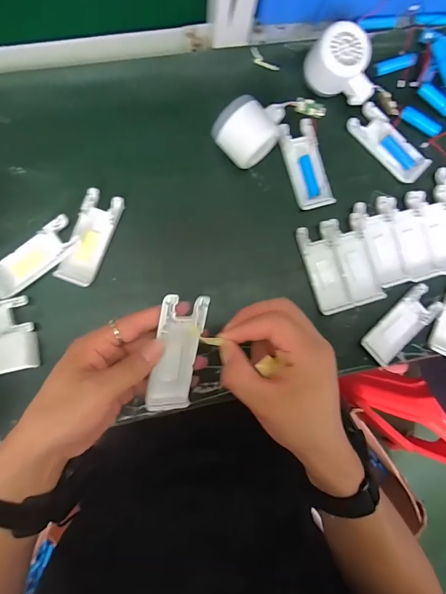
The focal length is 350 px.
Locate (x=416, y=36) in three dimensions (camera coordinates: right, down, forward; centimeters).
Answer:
(24.7, -33.3, 45.1)

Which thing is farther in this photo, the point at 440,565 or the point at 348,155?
the point at 440,565

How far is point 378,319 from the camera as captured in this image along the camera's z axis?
42.1cm

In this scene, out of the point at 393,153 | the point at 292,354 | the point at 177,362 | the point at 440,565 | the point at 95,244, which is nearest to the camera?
the point at 292,354

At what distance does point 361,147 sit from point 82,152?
33.5cm

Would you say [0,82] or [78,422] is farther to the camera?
[0,82]

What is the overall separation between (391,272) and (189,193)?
260mm

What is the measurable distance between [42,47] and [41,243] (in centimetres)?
23.0

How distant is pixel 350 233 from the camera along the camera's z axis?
1.388 feet

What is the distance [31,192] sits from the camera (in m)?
0.402

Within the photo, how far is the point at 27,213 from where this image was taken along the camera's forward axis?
39.9 cm

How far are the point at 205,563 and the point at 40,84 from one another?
0.544 metres

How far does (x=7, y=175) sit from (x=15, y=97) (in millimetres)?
95

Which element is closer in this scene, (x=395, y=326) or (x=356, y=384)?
(x=395, y=326)

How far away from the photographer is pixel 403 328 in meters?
0.424

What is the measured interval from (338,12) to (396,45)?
0.287ft

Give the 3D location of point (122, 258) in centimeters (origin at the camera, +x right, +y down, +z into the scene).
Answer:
(-11.5, -4.3, 40.1)

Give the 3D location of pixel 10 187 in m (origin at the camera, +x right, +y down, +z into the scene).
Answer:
(-0.240, -0.124, 0.400)

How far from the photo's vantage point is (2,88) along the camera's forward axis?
41.2cm

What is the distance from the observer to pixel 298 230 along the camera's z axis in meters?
0.411

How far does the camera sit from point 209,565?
0.334 m

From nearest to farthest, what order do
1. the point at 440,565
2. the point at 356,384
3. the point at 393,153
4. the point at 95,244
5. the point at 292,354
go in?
the point at 292,354, the point at 95,244, the point at 393,153, the point at 356,384, the point at 440,565

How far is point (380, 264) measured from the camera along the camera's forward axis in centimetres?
42.2
